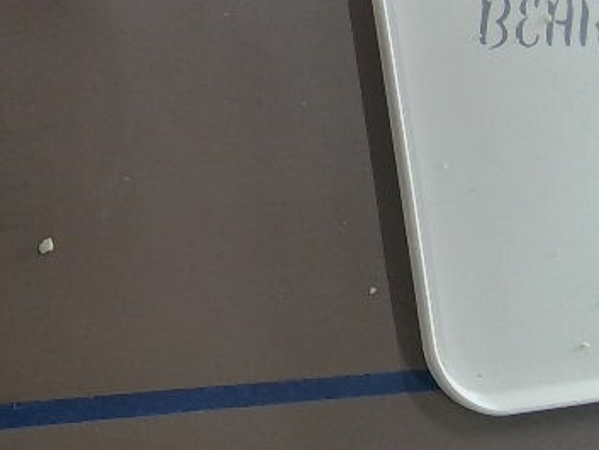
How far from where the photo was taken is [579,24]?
0.441 metres

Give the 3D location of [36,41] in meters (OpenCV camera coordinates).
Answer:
(-0.112, -0.079, 0.332)

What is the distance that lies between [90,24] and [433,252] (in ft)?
0.617

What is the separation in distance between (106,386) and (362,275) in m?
0.127

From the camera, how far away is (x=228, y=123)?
1.171ft

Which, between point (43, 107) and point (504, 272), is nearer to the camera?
point (43, 107)

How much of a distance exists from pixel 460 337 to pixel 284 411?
9.4 cm

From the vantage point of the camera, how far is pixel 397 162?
0.383m

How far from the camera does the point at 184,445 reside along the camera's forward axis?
319mm

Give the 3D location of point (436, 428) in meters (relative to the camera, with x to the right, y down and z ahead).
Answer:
(0.062, 0.093, 0.363)

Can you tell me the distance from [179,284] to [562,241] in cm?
19.7

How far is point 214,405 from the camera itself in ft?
1.074

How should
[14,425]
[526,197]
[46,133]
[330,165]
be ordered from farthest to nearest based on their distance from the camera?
[526,197]
[330,165]
[46,133]
[14,425]

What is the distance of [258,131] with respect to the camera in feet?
1.185

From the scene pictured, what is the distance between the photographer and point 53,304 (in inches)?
12.27

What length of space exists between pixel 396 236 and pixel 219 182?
0.289 ft

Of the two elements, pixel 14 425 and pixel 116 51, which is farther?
pixel 116 51

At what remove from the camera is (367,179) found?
0.377 meters

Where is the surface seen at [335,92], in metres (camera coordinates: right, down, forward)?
(0.016, -0.062, 0.380)

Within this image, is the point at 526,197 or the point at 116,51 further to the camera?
the point at 526,197

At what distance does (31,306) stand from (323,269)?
13.0cm

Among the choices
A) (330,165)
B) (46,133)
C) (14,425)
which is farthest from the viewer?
(330,165)

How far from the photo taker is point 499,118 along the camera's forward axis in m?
0.410
